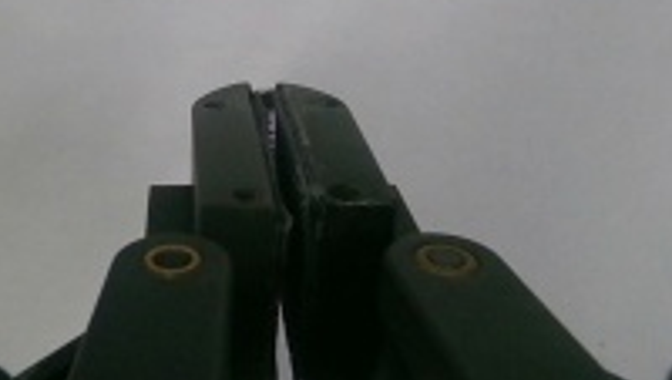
In the comparison between the point at (576,290) and the point at (92,196), the closer to the camera is the point at (92,196).
In the comparison between the point at (169,337) and the point at (52,250), the closer to the camera is the point at (169,337).
In the comparison between the point at (404,348) and the point at (38,95), the closer to the camera is the point at (404,348).
In camera coordinates, the point at (102,257) has a depth of 0.133 m.
The point at (92,196) and the point at (38,95) are 0.022 m apart.
From the point at (169,337) to the point at (102,257) it is 0.076 m.
